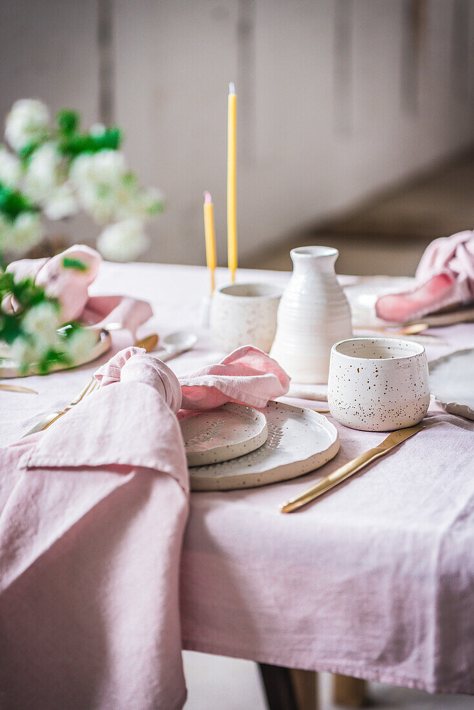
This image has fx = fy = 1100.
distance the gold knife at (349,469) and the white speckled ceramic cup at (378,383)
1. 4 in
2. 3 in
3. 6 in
1. 4 in

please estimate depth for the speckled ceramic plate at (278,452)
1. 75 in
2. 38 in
2. 38 in

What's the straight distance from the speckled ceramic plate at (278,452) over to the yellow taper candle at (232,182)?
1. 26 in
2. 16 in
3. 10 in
2. 16 in

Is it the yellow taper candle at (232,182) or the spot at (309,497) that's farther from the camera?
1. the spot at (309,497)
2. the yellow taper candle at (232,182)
2. the yellow taper candle at (232,182)

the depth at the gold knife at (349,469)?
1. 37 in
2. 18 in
1. 37 in

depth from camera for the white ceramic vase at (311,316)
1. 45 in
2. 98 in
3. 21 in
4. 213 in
1. 45 in

